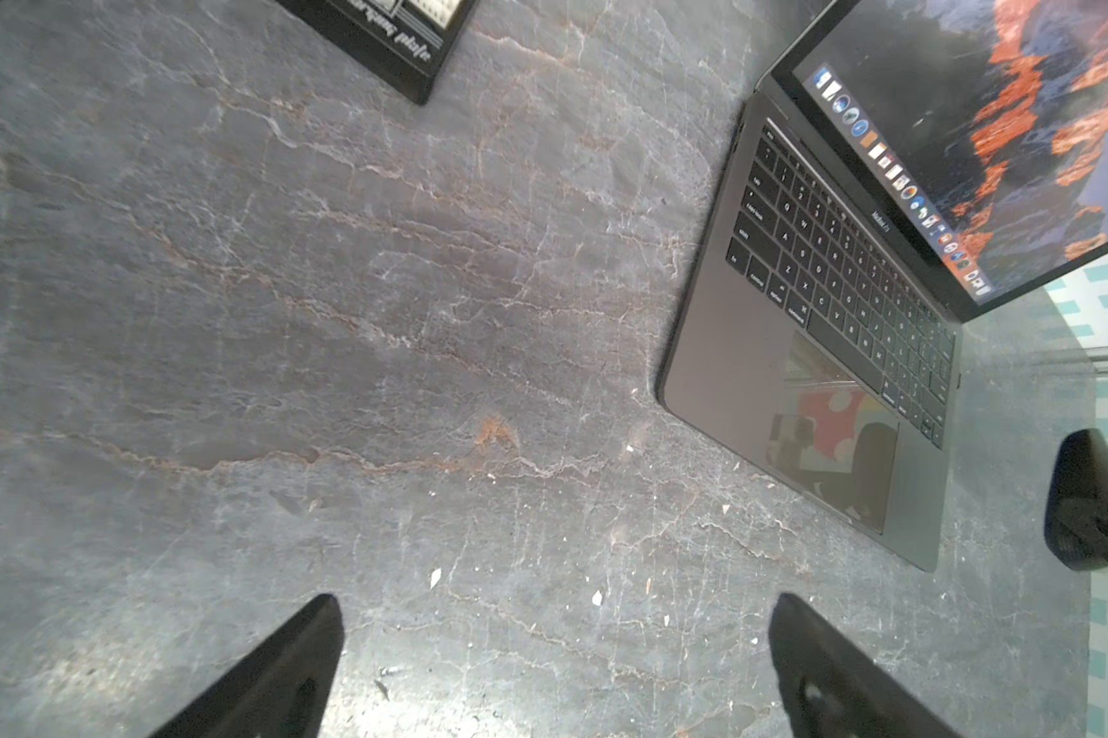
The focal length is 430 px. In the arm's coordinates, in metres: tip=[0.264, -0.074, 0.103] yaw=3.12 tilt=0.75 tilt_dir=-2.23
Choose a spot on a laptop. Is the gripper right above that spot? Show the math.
Laptop: pixel (947, 159)
Going straight down, the gripper lands at: (441, 533)
Error right in the picture ≈ 0.327 m
Error up in the picture ≈ 0.212 m
Picture right, in the arm's axes = (cos(yaw), sin(yaw)) = (cos(3.12), sin(3.12)) = (-1.000, 0.022)
Picture up, in the arm's axes = (-sin(yaw), cos(yaw)) = (-0.022, -1.000)
Move = error right * picture right + error up * picture up = 0.327 * (-1.000, 0.022) + 0.212 * (-0.022, -1.000) = (-0.332, -0.205) m
Goal = tip + move = (0.264, -0.074) + (-0.332, -0.205) = (-0.068, -0.279) m
Length of the move = sqrt((-0.332)^2 + (-0.205)^2) = 0.390 m
Lined up (within 0.02 m)? 0.390 >= 0.02, so no
